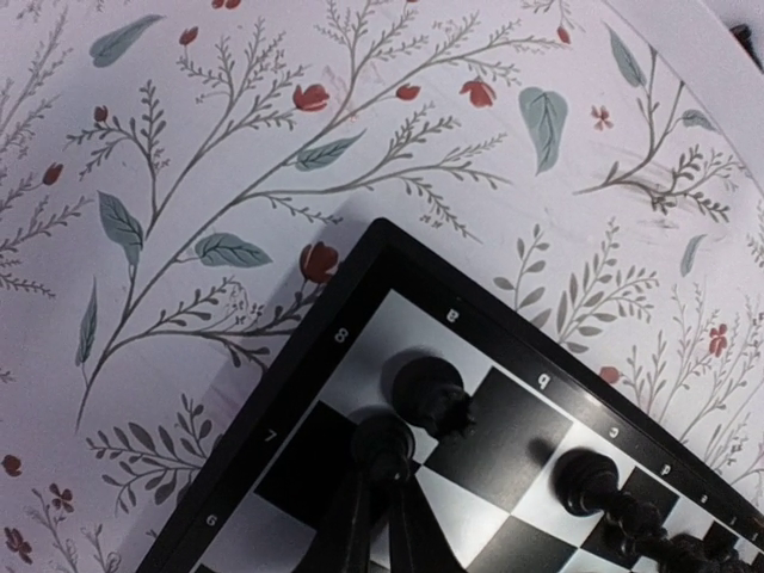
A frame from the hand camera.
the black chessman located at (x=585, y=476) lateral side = right
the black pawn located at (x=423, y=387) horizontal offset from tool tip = 1.0 centimeters right
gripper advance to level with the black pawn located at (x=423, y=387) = 1.1 centimeters
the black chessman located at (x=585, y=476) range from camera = 9.5 centimeters
